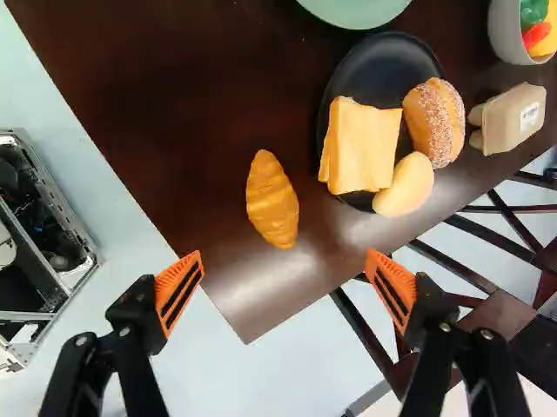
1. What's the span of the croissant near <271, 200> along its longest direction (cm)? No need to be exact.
Approx. 12 centimeters.
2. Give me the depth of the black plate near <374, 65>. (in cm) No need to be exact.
Approx. 28 centimeters.
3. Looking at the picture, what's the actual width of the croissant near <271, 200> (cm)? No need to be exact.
Approx. 7 centimeters.
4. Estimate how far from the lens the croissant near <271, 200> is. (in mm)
Approx. 254 millimeters.
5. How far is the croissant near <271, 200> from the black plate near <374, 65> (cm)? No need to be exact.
Approx. 24 centimeters.
